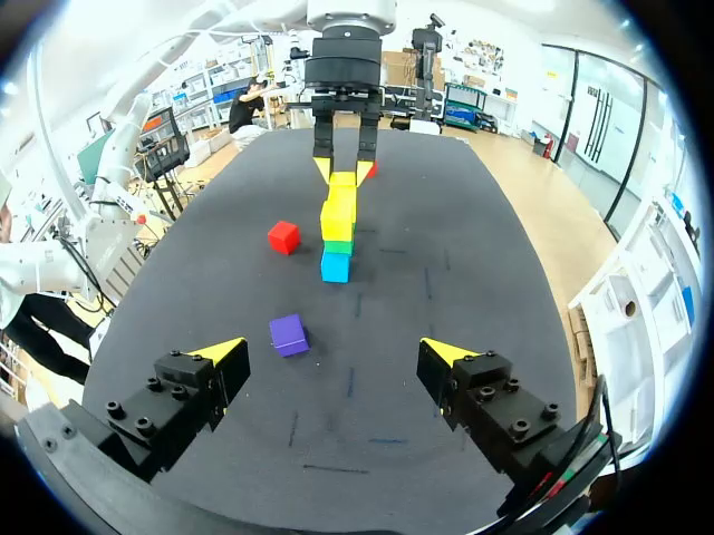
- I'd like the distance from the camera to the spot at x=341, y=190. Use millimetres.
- 257 millimetres
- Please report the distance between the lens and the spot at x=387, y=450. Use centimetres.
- 15.5 centimetres
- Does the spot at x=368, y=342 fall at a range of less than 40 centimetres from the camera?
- Yes
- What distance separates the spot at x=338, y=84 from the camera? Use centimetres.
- 16.0 centimetres
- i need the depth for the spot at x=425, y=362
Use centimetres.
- 8.4 centimetres
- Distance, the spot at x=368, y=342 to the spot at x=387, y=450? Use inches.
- 4.5 inches
